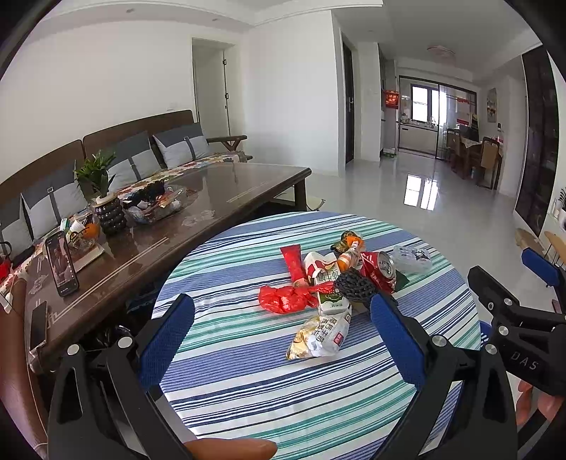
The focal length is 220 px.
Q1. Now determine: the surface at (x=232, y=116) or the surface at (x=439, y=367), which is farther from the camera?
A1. The surface at (x=232, y=116)

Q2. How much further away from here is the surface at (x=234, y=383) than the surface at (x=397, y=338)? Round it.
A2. 17 centimetres

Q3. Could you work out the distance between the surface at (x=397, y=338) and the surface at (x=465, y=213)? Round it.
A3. 256 centimetres

